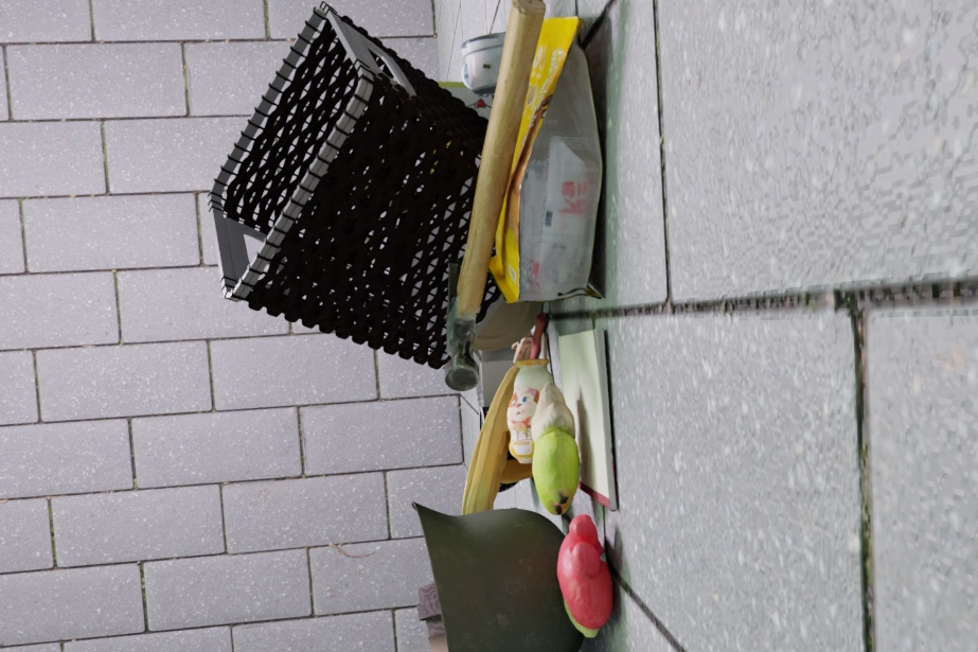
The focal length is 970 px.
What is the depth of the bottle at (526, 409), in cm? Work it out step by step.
Edge pixels: (540, 359), (514, 458)
True size across the line of sight ≈ 10.7 cm
Size in pixels = √((540 - 514)² + (458 - 359)²) = 102 px
Distance = focal length × true size / size in pixels = 970 × 10.7 / 102 = 101.8 cm
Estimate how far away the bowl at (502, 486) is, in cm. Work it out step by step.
Edge pixels: (487, 405), (507, 490)
True size across the line of sight ≈ 12.0 cm
Size in pixels = √((507 - 487)² + (490 - 405)²) = 87 px
Distance = focal length × true size / size in pixels = 970 × 12.0 / 87 = 133.8 cm
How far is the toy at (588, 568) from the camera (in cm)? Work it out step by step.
Edge pixels: (570, 521), (598, 633)
True size across the line of sight ≈ 10.0 cm
Size in pixels = √((598 - 570)² + (633 - 521)²) = 115 px
Distance = focal length × true size / size in pixels = 970 × 10.0 / 115 = 84.3 cm
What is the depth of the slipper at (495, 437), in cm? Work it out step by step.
Edge pixels: (520, 360), (492, 509)
True size across the line of sight ≈ 17.8 cm
Size in pixels = √((520 - 492)² + (509 - 360)²) = 152 px
Distance = focal length × true size / size in pixels = 970 × 17.8 / 152 = 113.6 cm
